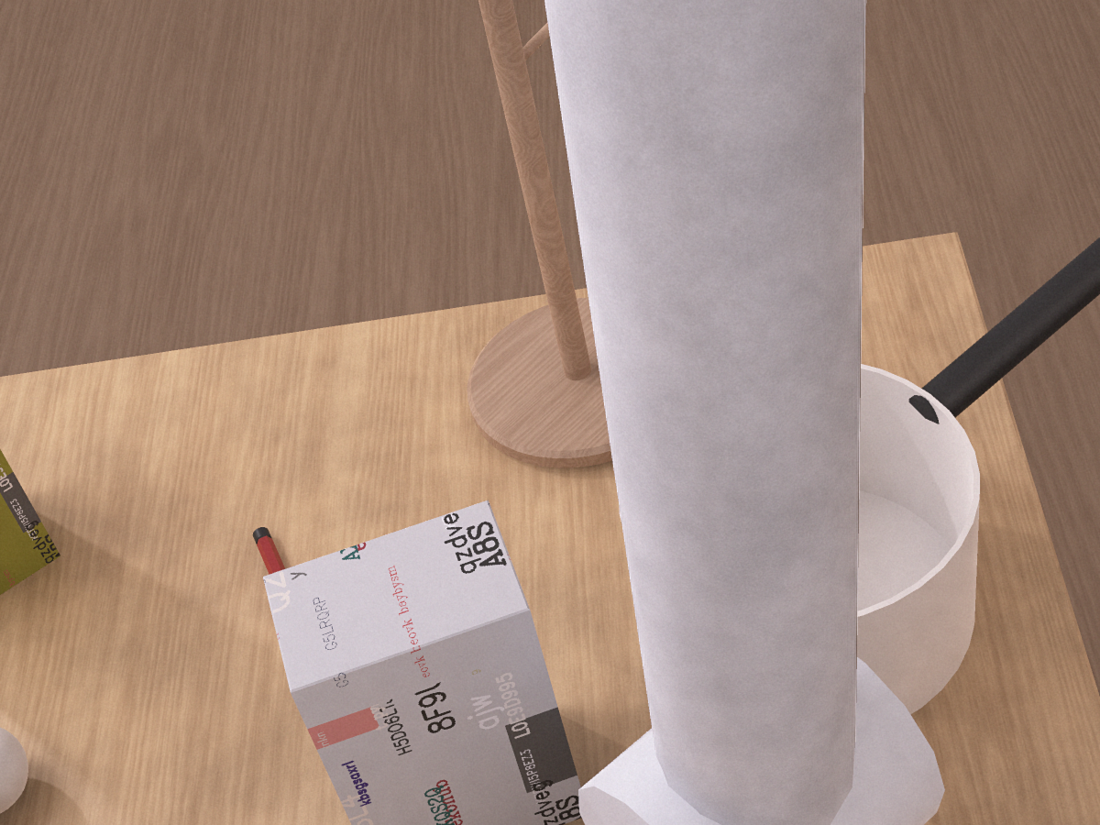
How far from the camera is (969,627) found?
2.847 feet

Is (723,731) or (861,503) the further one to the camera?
(861,503)

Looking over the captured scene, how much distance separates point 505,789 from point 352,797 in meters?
0.07

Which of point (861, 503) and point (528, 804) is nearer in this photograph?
point (528, 804)

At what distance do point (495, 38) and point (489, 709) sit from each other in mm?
327

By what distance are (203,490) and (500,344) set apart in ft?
0.64

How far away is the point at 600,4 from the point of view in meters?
0.40

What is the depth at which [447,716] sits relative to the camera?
769 mm

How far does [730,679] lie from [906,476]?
360 millimetres

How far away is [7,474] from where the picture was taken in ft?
3.21

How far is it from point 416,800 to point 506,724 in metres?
0.06

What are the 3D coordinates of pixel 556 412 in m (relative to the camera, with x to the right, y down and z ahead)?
(0.004, 0.000, 1.023)

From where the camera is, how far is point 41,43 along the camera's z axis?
2700 mm

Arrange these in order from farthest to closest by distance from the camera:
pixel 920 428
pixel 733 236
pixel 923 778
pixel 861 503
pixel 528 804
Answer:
pixel 861 503, pixel 920 428, pixel 528 804, pixel 923 778, pixel 733 236

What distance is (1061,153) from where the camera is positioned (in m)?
2.12

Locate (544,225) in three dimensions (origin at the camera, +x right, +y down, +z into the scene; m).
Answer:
(-0.003, -0.100, 0.957)

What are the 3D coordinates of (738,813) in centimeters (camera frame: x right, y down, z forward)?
(7.0, 14.8, 66.1)

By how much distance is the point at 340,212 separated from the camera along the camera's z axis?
2.28 metres

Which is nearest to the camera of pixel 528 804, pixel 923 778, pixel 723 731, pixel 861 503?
pixel 723 731

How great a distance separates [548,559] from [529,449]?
0.07 metres

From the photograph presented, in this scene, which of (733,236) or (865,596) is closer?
(733,236)

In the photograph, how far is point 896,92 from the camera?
2257mm

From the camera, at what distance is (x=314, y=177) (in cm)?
234.1
